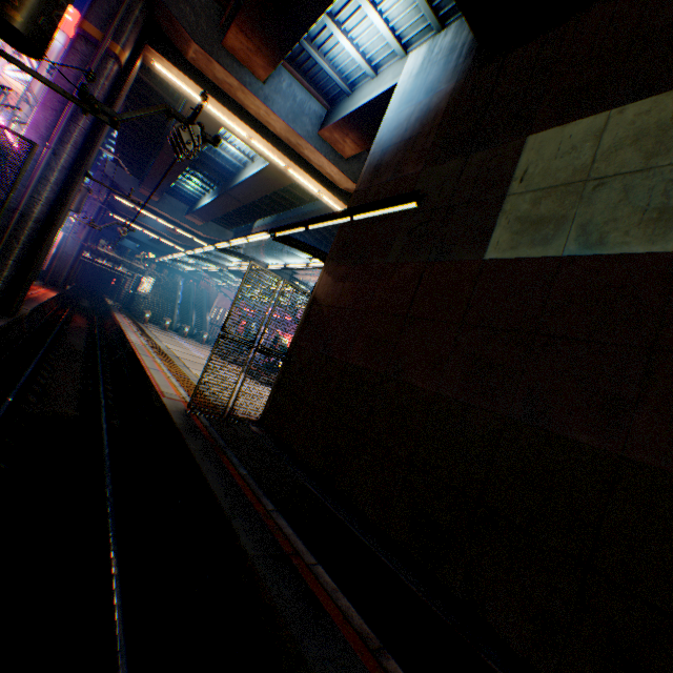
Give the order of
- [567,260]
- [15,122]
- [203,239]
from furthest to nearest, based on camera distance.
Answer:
[203,239] → [15,122] → [567,260]

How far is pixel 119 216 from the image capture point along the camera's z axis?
170 feet

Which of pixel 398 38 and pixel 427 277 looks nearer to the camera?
pixel 427 277

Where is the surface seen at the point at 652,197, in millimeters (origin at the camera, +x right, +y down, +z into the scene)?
(4934, -2175, 5254)

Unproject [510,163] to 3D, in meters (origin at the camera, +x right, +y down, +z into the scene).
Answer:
(3.90, -3.88, 7.54)

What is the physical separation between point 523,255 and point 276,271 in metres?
15.8

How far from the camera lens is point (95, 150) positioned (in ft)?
44.8

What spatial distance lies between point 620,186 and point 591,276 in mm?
1652

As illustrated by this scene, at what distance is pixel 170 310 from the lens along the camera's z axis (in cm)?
4253

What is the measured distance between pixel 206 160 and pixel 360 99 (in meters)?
18.8

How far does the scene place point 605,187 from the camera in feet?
19.1

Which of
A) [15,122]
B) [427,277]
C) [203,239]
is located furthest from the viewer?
[203,239]

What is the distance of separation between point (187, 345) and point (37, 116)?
759 inches

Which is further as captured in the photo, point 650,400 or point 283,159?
point 283,159

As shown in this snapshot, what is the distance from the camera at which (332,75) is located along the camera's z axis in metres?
15.4

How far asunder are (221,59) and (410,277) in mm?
13811

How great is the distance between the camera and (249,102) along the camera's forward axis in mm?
16078

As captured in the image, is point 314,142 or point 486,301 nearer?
point 486,301

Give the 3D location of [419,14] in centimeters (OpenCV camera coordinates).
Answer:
(293, -1143, 1193)

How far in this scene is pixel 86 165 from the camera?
13562 mm

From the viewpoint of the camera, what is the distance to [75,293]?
57.1m

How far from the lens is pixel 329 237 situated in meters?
34.9

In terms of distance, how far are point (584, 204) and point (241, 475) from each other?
27.1 ft
